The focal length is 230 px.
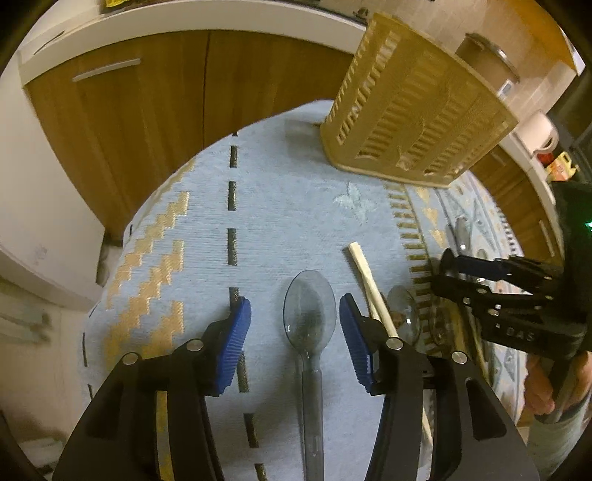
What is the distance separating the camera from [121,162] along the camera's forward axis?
369 mm

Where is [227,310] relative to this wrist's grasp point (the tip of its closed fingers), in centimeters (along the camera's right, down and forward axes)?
(-4.1, 0.5, 0.1)

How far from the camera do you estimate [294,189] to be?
0.179 m

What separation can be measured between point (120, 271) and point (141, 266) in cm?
1.7

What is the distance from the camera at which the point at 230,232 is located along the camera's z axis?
0.151 meters

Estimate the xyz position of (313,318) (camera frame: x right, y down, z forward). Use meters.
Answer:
(0.012, 0.047, 0.142)

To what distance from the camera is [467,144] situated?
0.166 meters

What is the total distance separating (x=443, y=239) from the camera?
20.7cm

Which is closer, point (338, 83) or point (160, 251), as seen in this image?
point (160, 251)

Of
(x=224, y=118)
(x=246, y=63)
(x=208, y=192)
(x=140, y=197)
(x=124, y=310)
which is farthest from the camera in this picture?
(x=140, y=197)

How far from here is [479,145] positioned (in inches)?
6.53

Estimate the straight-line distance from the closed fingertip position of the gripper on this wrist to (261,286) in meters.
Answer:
0.026

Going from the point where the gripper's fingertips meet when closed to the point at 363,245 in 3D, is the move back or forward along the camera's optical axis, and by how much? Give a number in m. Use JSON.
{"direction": "forward", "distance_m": 0.044}

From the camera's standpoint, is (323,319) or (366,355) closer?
(366,355)

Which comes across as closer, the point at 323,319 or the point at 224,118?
the point at 323,319

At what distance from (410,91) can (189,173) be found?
0.587 ft

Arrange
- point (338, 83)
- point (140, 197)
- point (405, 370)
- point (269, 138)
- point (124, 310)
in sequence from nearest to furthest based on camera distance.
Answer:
point (405, 370), point (124, 310), point (269, 138), point (338, 83), point (140, 197)

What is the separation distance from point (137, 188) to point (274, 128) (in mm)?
448

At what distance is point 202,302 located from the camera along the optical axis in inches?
5.08

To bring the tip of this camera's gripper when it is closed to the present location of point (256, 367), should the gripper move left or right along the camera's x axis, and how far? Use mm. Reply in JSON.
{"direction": "left", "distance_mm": 23}

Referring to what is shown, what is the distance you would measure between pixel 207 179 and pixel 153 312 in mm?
105

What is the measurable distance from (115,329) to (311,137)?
0.233 metres

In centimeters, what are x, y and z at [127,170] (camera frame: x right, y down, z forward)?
(-38.4, -17.2, 39.6)

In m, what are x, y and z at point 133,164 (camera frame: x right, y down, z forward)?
(-0.359, -0.178, 0.386)

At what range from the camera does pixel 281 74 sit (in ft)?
0.924

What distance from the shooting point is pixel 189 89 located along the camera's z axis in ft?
0.900

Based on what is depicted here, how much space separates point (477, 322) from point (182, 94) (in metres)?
0.517
